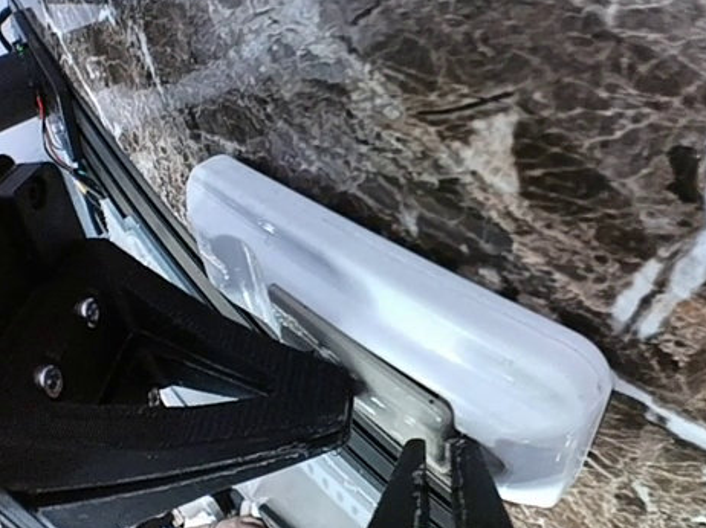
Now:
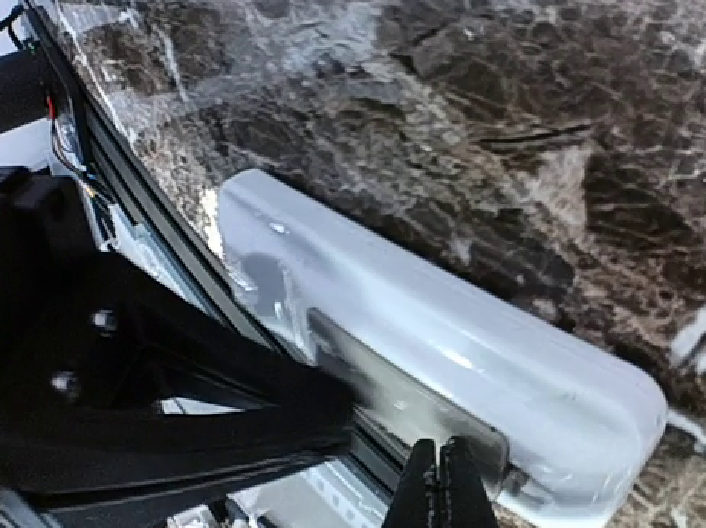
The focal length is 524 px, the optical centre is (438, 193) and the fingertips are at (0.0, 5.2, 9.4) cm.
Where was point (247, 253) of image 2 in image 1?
[215, 235]
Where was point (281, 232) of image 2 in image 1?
[245, 214]
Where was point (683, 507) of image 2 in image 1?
[644, 478]
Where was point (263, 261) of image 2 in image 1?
[229, 243]
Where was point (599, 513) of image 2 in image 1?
[555, 483]
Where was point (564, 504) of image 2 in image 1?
[519, 473]
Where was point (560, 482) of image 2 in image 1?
[512, 452]
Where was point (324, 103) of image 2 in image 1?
[280, 86]
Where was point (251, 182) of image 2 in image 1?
[218, 167]
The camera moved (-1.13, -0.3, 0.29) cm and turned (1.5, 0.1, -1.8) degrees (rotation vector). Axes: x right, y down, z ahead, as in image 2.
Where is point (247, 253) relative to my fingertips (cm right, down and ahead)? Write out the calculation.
In image 1: (215, 235)
Lens distortion: too large to triangulate
Estimated depth ≈ 13.4 cm
Right of the camera ≈ -5.1 cm
Down from the camera ≈ 1.6 cm
Offset = (right, down, depth) − fingertips = (-5.1, 1.6, 13.4) − (0.0, 5.2, 9.4) = (-5.1, -3.6, 4.0) cm
Would the fingertips close on that exact spot? no
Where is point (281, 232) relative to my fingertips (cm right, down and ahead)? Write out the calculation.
In image 1: (245, 214)
Lens distortion: too large to triangulate
Estimated depth ≈ 12.4 cm
Right of the camera = (x − centre x) × depth / focal length = (281 − 438) × 12.4 / 524 = -3.7 cm
Down from the camera = (y − centre y) × depth / focal length = (232 − 193) × 12.4 / 524 = 0.9 cm
Offset = (right, down, depth) − fingertips = (-3.7, 0.9, 12.4) − (0.0, 5.2, 9.4) = (-3.7, -4.3, 3.0) cm
Would the fingertips close on that exact spot? no
